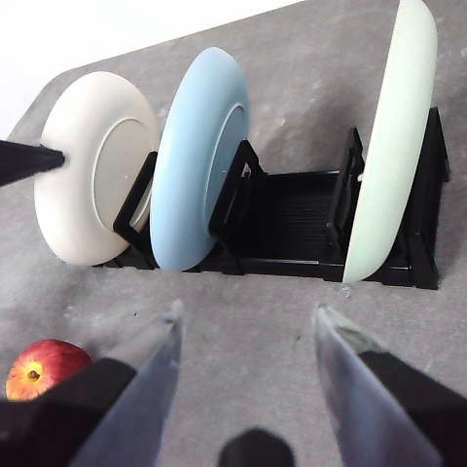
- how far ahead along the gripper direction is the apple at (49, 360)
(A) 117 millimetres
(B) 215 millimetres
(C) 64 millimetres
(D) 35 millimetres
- B
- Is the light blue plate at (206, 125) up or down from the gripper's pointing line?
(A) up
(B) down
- A
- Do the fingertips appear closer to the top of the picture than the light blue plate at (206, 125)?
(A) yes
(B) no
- B
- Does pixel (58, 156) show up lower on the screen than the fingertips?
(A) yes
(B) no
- B
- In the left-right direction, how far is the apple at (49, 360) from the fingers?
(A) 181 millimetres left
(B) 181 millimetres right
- A
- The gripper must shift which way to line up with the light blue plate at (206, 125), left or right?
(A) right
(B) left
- B
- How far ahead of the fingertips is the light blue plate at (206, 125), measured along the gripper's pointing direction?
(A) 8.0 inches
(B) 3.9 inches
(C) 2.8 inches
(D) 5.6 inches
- A
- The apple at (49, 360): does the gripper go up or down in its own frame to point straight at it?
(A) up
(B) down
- B
